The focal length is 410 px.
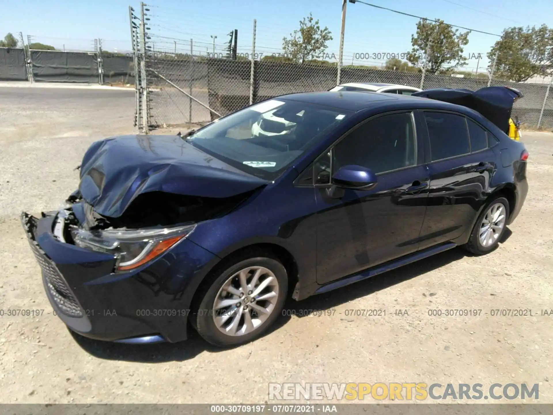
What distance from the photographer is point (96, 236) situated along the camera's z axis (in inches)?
102

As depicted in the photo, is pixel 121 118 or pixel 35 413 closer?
pixel 35 413

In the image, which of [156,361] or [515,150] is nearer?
[156,361]

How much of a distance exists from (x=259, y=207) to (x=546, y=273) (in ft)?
11.2

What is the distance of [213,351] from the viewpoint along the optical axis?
110 inches

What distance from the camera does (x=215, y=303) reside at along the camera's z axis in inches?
103

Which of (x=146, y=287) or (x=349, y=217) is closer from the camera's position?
(x=146, y=287)

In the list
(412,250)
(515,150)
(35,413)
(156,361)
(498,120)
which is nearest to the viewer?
(35,413)

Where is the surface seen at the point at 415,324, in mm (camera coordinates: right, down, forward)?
(1124, 945, 3275)

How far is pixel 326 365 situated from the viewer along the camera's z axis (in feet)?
9.02

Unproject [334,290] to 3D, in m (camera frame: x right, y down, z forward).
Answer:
(0.53, 0.76, 3.70)

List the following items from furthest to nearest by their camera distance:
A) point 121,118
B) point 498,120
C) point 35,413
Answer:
1. point 121,118
2. point 498,120
3. point 35,413

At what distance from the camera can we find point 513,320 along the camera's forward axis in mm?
3432

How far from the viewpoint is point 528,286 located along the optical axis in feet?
13.1

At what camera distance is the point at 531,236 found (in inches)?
208

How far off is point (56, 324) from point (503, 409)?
3.08m

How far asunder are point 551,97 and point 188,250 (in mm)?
19132

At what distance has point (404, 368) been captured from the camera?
9.11ft

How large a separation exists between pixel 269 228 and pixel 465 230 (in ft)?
8.20

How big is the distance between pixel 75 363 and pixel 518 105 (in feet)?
61.3

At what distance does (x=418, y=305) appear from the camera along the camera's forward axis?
3543 mm

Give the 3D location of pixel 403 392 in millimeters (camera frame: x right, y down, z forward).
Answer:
(814, 1182, 2586)

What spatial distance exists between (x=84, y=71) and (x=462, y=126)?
29.3 metres
